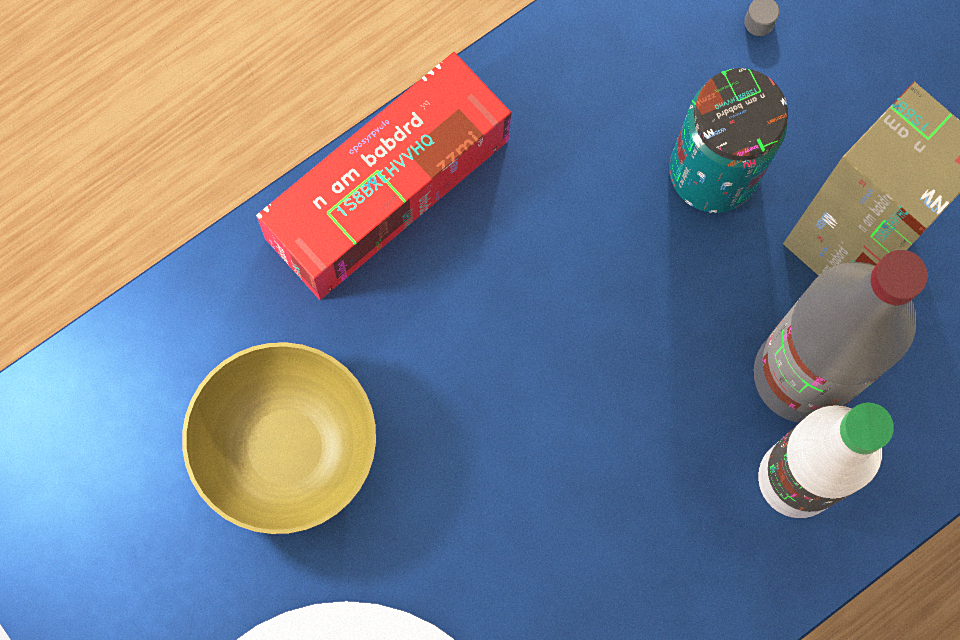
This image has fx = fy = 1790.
Q1. Estimate the real-world distance between the bottle at <825, 458> and the cylinder at <761, 17>. (in metres) Roughly is fine.
A1. Approximately 0.4 metres.

Q2. How far is the jar at <728, 140> from me, looking through this camera? (in metres) Roughly is fine.
A2. Approximately 1.3 metres.

Q3. Please report the distance between the lens and the bottle at <825, 458>. (in metres) Roughly is fine.
A3. Approximately 1.2 metres.

Q4. what is distance of the cylinder at <761, 17> to the camera
(in metres) Roughly is fine.
A4. Approximately 1.4 metres.

Q5. camera distance: point <865, 270> less than point <42, 282>?
A5. Yes.

Q6. The bowl at <279, 438> — depth? (in metres) Roughly is fine.
A6. Approximately 1.3 metres.

